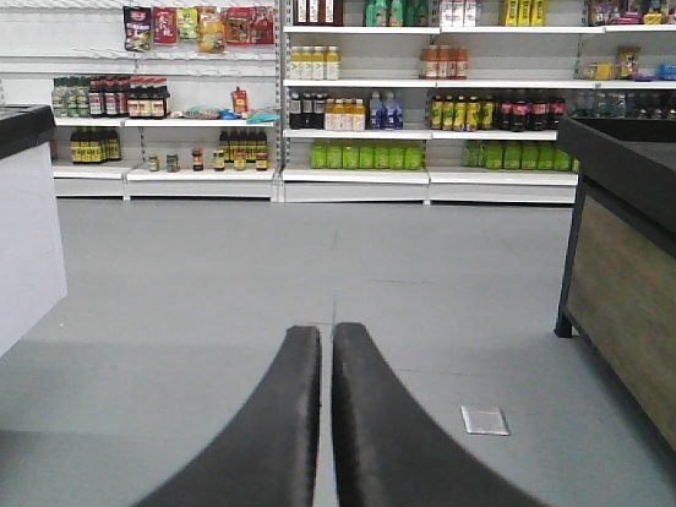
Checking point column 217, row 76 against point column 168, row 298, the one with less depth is point column 168, row 298.
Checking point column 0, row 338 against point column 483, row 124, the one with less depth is point column 0, row 338.
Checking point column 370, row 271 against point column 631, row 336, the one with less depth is point column 631, row 336.
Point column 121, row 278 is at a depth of 2.55 meters.
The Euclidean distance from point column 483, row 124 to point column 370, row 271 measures 1.48 meters.
